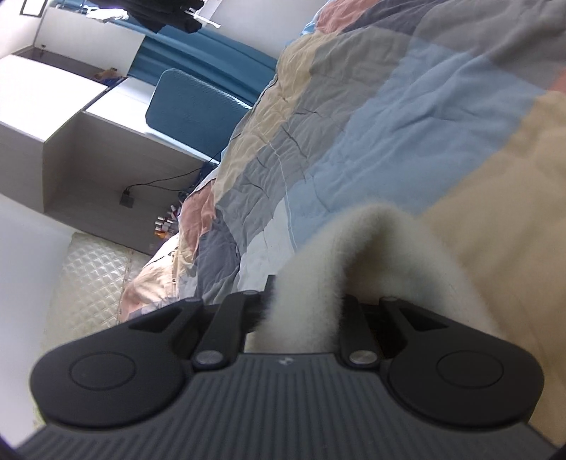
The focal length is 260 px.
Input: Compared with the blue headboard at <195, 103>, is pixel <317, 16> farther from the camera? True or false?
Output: False.
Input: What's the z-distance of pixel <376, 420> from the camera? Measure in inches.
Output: It's about 1.4 inches away.
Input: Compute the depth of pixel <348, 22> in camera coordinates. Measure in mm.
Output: The camera is 316 millimeters from pixel <348, 22>.
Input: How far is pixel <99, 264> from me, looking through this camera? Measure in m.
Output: Close to 1.004 meters.
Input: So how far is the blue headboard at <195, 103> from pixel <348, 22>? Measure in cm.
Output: Just about 105.1 centimeters.
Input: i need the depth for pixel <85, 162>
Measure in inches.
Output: Close to 46.4 inches.
